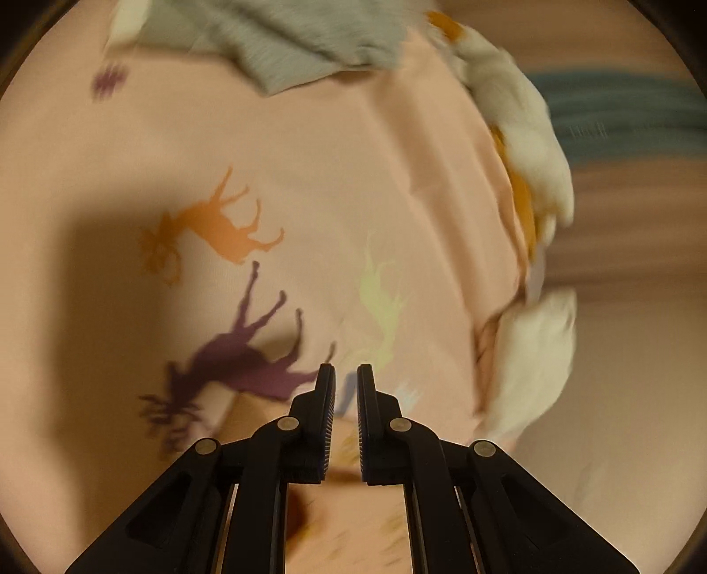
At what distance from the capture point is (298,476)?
2.56 inches

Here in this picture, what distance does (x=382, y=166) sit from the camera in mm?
252

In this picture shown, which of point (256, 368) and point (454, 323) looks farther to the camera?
point (454, 323)

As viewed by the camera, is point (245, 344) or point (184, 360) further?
point (245, 344)

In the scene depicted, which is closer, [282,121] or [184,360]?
[184,360]

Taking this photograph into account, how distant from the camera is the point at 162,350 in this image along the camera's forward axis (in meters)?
0.10

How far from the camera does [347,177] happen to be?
0.21 m

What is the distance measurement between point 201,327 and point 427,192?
28.5 centimetres

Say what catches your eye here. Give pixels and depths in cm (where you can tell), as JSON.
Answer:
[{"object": "peach garment", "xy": [353, 521], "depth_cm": 17.6}, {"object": "grey garment", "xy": [292, 39]}]

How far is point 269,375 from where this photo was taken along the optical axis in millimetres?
145

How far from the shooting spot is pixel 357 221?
215 millimetres

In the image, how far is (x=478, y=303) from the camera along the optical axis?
392 mm

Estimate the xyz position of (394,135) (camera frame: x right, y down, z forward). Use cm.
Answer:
(4.8, -18.8, 26.3)

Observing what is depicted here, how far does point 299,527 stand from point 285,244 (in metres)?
0.19

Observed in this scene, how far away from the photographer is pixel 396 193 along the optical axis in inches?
10.48

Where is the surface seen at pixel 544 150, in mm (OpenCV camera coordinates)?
(391, -308, 388)

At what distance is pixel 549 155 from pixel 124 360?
2.216 ft

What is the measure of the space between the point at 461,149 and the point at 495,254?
0.544ft
